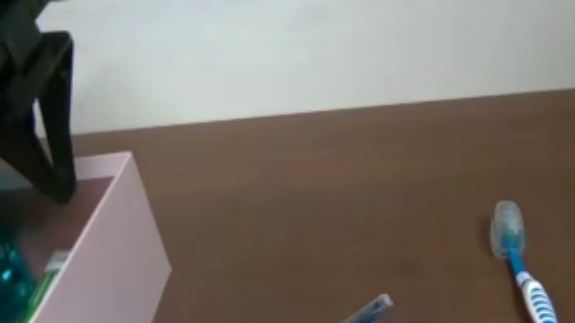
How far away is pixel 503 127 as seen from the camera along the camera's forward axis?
0.540 metres

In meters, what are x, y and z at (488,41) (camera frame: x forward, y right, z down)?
(0.583, 0.193, -0.116)

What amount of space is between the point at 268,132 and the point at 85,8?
0.220 metres

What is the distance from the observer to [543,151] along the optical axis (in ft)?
1.608

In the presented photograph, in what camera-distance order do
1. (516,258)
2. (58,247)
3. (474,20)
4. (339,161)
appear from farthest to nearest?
(474,20) → (339,161) → (58,247) → (516,258)

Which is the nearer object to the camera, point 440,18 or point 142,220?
point 142,220

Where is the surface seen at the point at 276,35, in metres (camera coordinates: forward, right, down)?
(0.615, -0.010, -0.124)

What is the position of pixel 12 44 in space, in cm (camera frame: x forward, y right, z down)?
(25.6, -10.8, -4.6)

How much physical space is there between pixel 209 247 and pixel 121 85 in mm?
283

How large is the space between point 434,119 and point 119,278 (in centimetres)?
34.0

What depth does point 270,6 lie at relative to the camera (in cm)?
60.3

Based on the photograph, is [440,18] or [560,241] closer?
[560,241]

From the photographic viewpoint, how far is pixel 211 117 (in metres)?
0.669

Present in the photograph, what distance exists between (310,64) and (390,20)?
91 mm

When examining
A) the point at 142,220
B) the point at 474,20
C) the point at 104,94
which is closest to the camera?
the point at 142,220

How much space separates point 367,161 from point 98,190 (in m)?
0.227

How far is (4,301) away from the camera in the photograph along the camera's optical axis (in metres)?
0.403

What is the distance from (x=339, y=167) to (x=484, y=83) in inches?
7.40

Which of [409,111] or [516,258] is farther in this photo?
[409,111]

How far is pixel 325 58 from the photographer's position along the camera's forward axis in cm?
61.8

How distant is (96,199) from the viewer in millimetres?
402

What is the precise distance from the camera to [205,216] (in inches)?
19.40

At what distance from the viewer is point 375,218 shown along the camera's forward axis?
446mm
